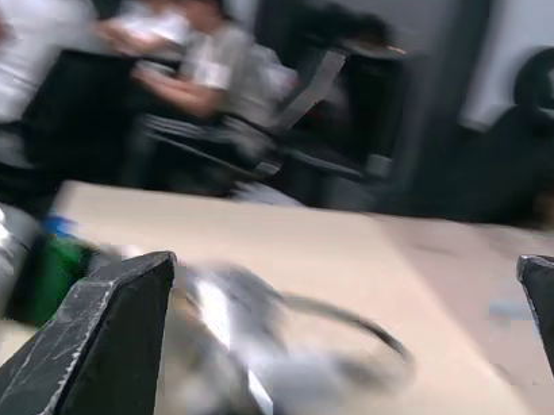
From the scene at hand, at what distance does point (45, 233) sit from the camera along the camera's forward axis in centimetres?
30.0

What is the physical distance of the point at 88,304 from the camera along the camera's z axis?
7.7cm

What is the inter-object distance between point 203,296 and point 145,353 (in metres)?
0.222

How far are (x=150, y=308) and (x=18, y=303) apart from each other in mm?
222

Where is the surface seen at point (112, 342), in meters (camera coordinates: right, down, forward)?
(-0.021, 0.018, 0.072)

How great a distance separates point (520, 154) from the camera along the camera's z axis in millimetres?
827

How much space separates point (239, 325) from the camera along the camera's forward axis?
291mm

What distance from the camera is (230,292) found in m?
0.307

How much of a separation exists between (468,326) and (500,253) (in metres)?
0.251

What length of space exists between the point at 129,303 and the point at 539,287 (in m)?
0.071

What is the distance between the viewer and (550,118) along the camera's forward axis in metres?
0.843

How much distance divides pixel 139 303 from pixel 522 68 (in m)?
0.979

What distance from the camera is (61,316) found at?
7.5 centimetres

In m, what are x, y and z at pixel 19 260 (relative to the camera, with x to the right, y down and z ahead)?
(-0.128, 0.027, 0.279)

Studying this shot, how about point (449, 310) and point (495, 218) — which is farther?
point (495, 218)

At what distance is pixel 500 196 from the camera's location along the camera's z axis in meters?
0.802

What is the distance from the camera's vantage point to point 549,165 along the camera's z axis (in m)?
0.793

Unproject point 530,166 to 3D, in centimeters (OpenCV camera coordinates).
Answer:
(38.9, -6.2, 78.5)
